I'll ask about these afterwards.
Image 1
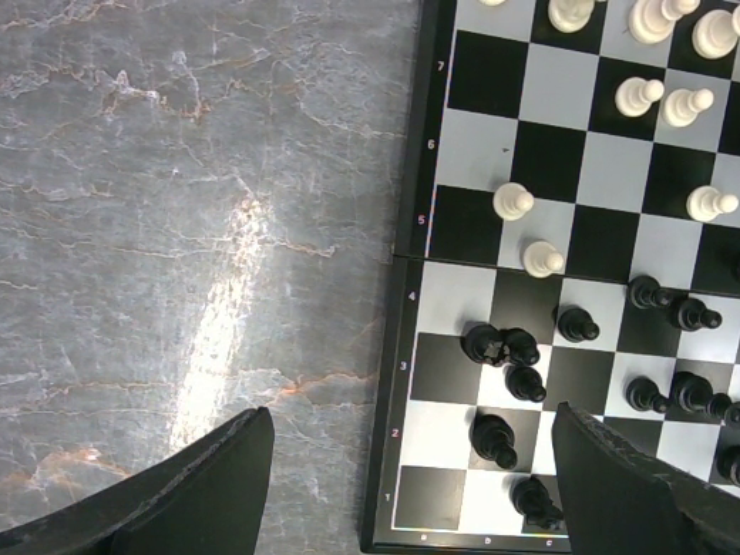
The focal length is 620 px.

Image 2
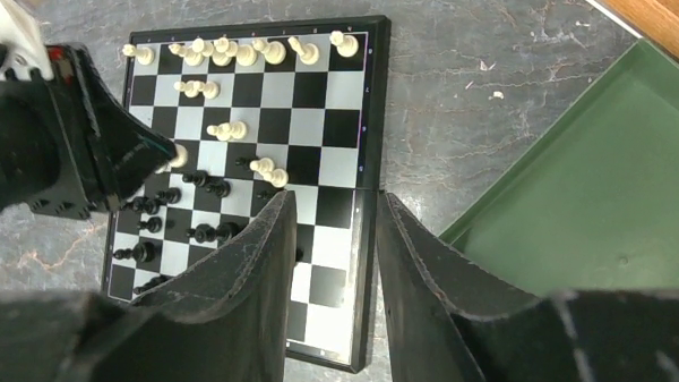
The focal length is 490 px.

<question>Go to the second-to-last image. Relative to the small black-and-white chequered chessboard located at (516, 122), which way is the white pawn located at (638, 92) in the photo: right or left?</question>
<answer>right</answer>
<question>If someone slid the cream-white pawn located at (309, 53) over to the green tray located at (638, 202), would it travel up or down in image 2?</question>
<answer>down</answer>
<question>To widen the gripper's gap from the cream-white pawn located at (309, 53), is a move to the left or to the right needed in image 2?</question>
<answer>right</answer>
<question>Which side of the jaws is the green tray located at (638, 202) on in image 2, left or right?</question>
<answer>right</answer>
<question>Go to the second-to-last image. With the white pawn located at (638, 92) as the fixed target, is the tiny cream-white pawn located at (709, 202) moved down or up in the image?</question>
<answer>up</answer>
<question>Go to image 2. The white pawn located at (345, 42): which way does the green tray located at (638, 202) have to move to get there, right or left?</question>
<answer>left</answer>
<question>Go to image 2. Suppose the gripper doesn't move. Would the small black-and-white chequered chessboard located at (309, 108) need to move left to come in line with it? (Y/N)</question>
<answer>N.</answer>
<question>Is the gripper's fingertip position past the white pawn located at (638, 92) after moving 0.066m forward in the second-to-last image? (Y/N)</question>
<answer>N.</answer>
